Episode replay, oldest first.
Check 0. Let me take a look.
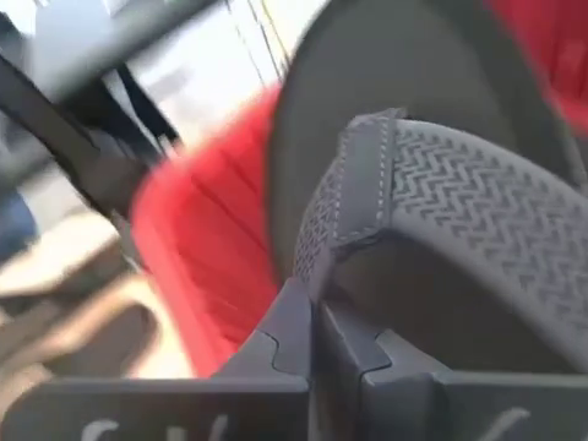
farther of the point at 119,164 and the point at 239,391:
The point at 119,164
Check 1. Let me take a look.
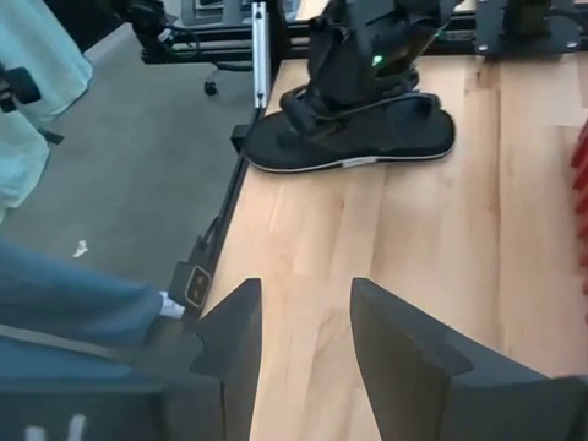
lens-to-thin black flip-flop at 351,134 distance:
20.8 inches
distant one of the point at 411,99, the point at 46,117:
The point at 46,117
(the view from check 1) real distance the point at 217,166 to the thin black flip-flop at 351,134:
49.9 inches
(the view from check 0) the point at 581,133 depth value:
16.6 inches
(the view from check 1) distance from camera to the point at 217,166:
67.8 inches
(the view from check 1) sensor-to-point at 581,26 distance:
21.4 inches
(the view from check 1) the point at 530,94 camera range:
21.4 inches
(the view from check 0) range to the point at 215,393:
1.4 inches
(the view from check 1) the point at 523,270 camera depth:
17.3 inches
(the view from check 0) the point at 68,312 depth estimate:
21.8 inches
